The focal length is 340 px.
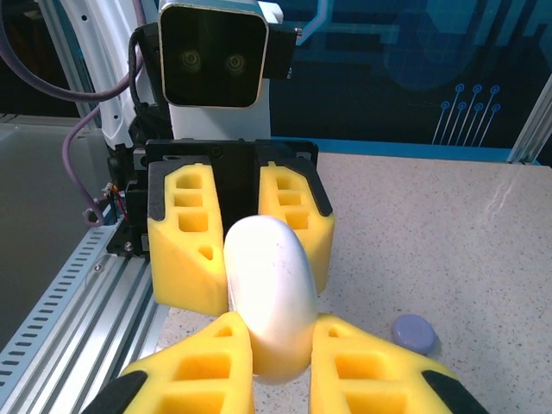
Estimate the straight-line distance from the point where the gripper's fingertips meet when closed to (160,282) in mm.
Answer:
50

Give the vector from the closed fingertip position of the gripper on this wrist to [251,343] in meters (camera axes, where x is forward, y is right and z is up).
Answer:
(-0.019, -0.007, 0.005)

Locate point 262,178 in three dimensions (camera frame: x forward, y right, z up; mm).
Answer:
(149, -6, 14)

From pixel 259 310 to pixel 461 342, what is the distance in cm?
41.6

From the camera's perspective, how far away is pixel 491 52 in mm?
668

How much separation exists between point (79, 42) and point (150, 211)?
34.6 centimetres

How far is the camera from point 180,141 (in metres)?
0.16

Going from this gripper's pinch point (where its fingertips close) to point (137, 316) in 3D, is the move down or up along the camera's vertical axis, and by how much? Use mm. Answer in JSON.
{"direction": "down", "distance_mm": 99}

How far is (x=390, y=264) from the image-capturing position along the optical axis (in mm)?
499

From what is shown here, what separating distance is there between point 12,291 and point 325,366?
527 millimetres

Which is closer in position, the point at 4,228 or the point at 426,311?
the point at 426,311

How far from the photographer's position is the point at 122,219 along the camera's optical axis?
0.55 m

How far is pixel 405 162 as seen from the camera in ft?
2.36

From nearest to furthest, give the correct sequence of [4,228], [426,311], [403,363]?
1. [403,363]
2. [426,311]
3. [4,228]

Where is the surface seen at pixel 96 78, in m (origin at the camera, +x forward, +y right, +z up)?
(0.385, -0.209, 0.152)

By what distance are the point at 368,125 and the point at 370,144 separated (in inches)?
1.74

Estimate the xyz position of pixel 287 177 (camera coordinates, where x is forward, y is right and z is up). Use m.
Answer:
(0.151, 0.005, 0.015)

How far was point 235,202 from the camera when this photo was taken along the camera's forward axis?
17.6 centimetres

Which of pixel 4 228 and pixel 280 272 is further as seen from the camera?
pixel 4 228

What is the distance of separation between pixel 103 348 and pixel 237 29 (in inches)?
15.40

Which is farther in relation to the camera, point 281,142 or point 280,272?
point 281,142

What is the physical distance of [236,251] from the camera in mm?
97

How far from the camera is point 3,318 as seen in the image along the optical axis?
0.41m

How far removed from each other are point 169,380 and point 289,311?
3.2 centimetres

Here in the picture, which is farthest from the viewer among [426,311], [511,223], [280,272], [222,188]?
[511,223]

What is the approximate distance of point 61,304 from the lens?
428 mm

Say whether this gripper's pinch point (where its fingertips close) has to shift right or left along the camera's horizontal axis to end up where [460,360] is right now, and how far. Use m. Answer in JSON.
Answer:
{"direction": "right", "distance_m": 0.211}
